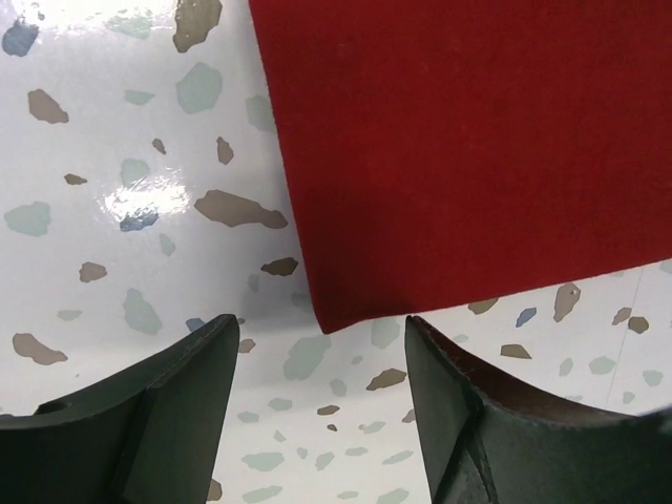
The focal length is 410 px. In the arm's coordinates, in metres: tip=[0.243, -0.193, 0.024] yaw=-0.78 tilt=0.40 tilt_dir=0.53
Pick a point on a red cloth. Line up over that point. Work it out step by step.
Red cloth: at (475, 146)
Where the gripper would land: (318, 308)
Offset right in the image: about 0.053 m
Offset up in the image: about 0.060 m
Image right, in the arm's axes = (cos(yaw), sin(yaw)) = (cos(-0.78), sin(-0.78)) = (0.711, -0.703)
Image up, in the arm's axes = (-sin(yaw), cos(yaw)) = (0.703, 0.711)
Move = offset right * image right + offset up * image up = 0.053 * (0.711, -0.703) + 0.060 * (0.703, 0.711) = (0.080, 0.005) m
Goal = tip + move = (0.243, -0.193) + (0.080, 0.005) = (0.323, -0.188) m
Distance to move = sqrt(0.080^2 + 0.005^2) = 0.080 m
Lined up before moving (within 0.02 m)? 0.080 >= 0.02, so no
